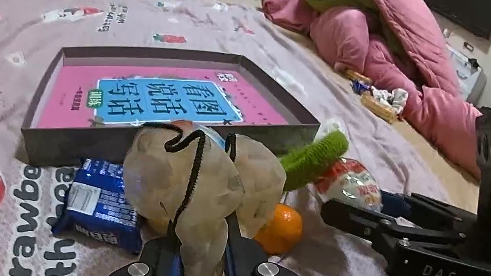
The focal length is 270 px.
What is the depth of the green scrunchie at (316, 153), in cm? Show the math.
Actual span ≈ 2.7 cm
Edges: (305, 144), (320, 176)
Span in the image = sqrt((320 - 305)^2 + (176 - 144)^2) = 35 px
Depth = focal length * actual span / span in the image = 270 * 2.7 / 35 = 20.8 cm
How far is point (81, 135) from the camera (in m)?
0.20
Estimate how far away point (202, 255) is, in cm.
9.6
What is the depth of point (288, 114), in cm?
34.0
